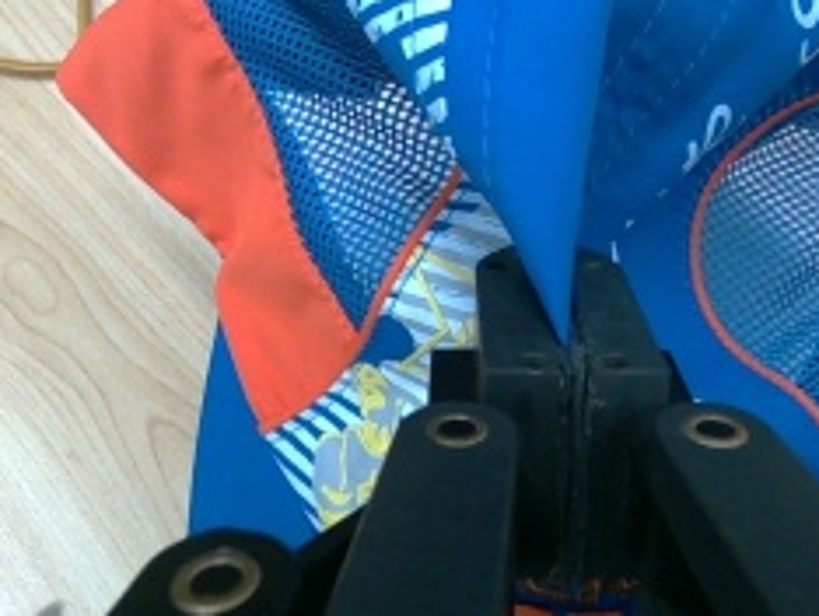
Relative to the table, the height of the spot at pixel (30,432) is 0 cm.
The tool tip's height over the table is 13 cm.
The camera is 24 cm above the table.
